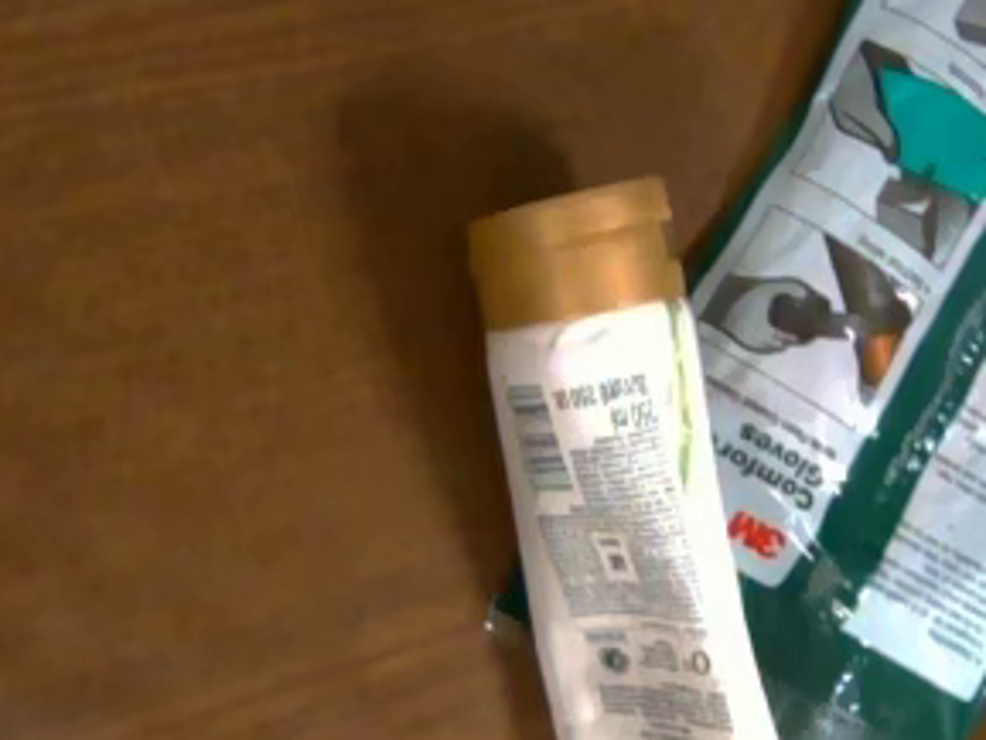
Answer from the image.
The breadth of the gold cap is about 26 millimeters.
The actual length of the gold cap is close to 42 millimeters.
